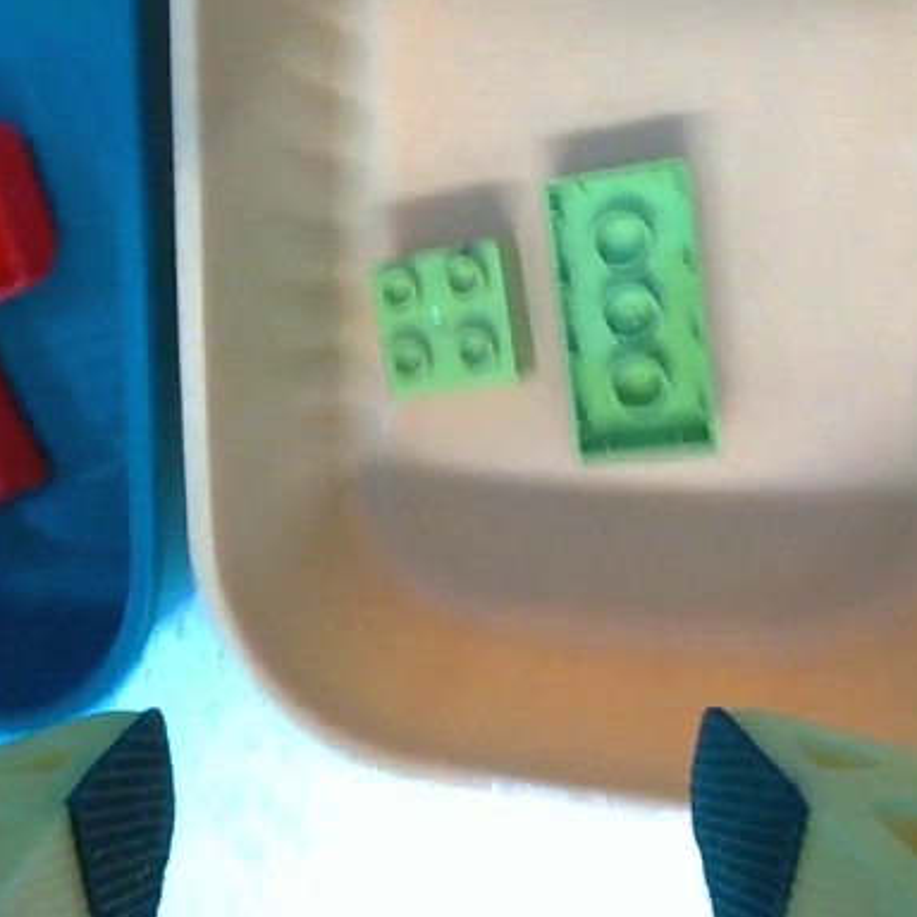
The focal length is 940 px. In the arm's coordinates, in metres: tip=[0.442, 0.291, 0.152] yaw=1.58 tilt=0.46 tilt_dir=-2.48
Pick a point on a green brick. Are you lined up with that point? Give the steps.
Green brick: pixel (619, 223)
Going straight down, the gripper lands at: (599, 497)
Gap right in the image ≈ 0.006 m
Gap up in the image ≈ 0.064 m
Image right, in the arm's axes = (cos(yaw), sin(yaw)) = (cos(1.58), sin(1.58)) = (-0.009, 1.000)
Image up, in the arm's axes = (-sin(yaw), cos(yaw)) = (-1.000, -0.009)
Move = gap right · image right + gap up · image up = 0.006 · (-0.009, 1.000) + 0.064 · (-1.000, -0.009) = (-0.064, 0.005) m
New position = tip + move = (0.442, 0.291) + (-0.064, 0.005) = (0.378, 0.296) m
Length of the move = √((-0.064)² + 0.005²) = 0.064 m
Lined up (within 0.02 m)? 0.064 ≥ 0.02, so no
